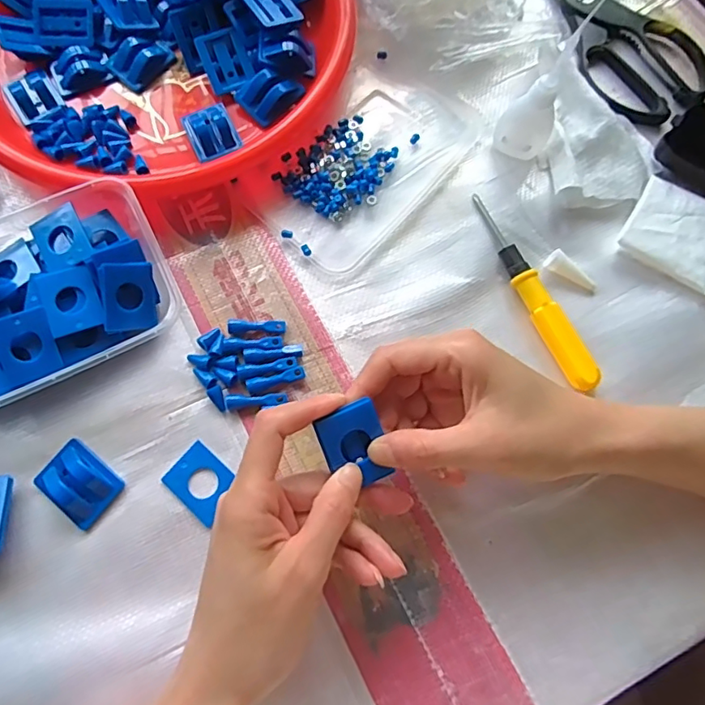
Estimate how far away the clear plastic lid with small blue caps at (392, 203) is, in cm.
38.8
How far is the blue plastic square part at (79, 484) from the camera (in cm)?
32.0
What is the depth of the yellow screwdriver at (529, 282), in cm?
35.4
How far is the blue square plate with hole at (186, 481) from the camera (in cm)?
32.3
